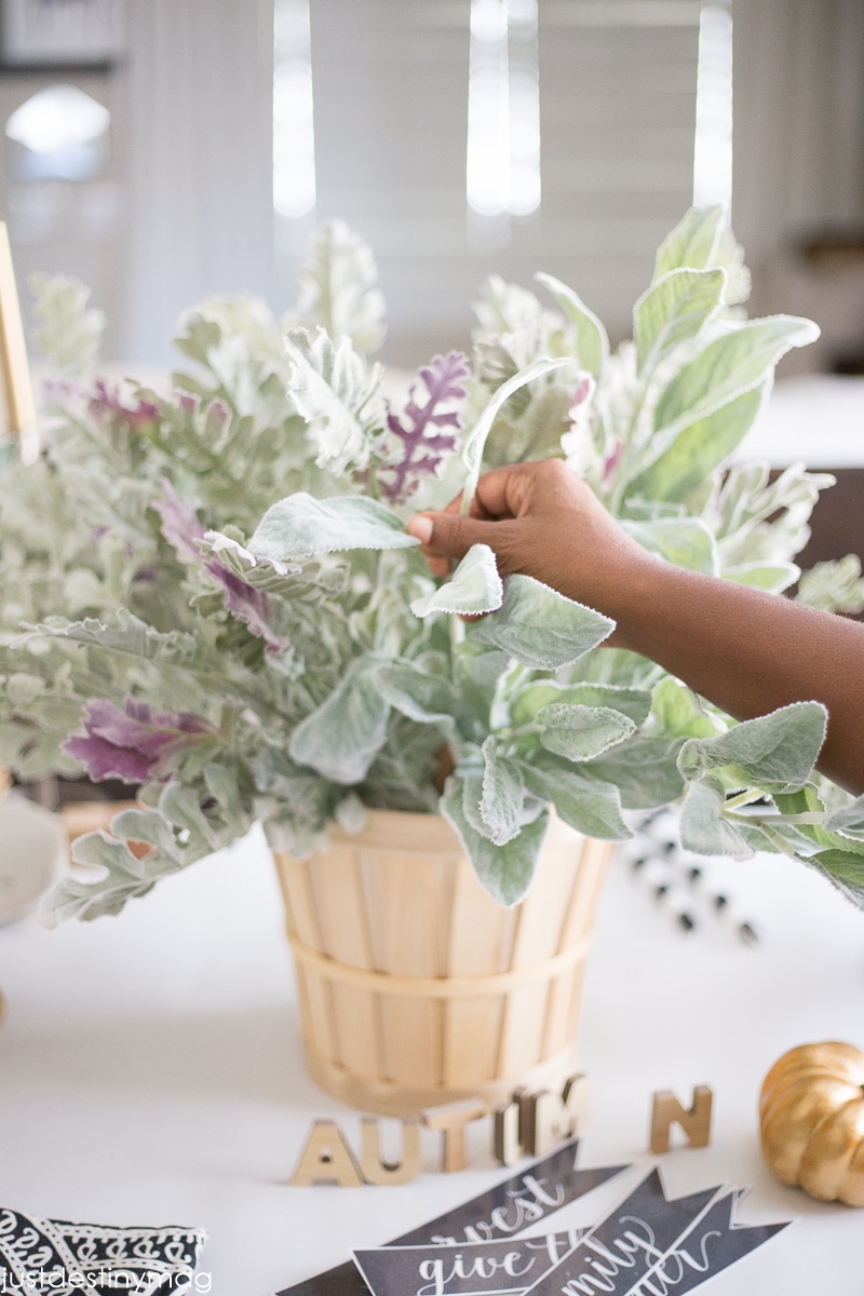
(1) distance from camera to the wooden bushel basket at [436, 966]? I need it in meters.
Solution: About 1.111 m
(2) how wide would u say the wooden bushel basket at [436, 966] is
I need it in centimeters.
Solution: About 18.6 cm
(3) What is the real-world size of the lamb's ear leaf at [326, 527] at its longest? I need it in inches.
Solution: About 3.1 in
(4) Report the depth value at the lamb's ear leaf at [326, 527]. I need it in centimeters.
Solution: About 92.7 cm
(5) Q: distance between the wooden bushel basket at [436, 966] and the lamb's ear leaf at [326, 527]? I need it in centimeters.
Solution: About 32.7 cm
